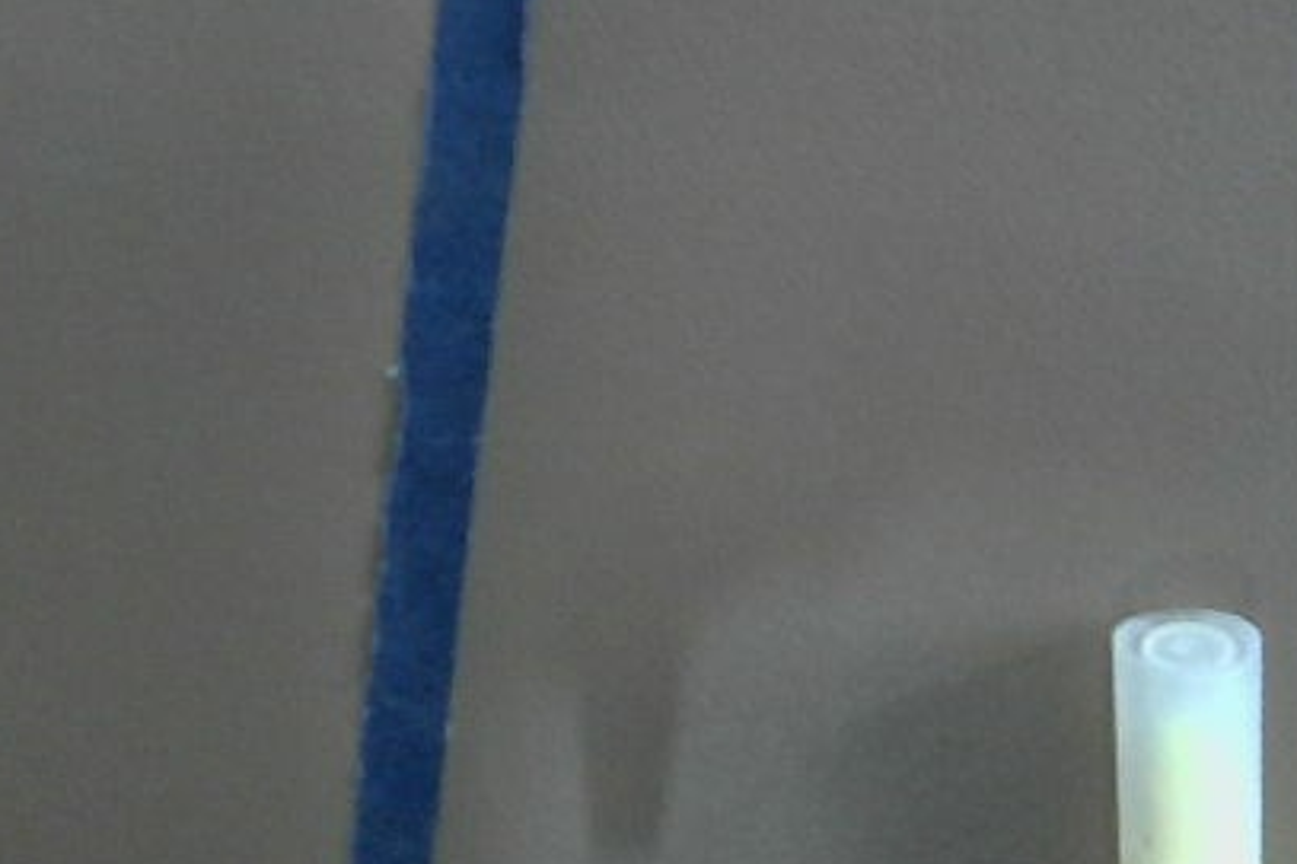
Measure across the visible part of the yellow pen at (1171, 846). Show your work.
Real size: about 1.6 cm
Edges: (1121, 847), (1261, 846)
Size in the image = sqrt((1261 - 1121)^2 + (847 - 846)^2) = 140 px
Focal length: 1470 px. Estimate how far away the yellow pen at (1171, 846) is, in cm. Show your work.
Depth = focal length * real size / size in the image = 1470 * 1.6 / 140 = 16.8 cm
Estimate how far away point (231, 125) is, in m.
0.156
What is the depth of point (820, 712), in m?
0.169
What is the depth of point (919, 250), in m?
0.156
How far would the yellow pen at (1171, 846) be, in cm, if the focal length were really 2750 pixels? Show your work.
Depth = focal length * real size / size in the image = 2750 * 1.6 / 140 = 31.4 cm
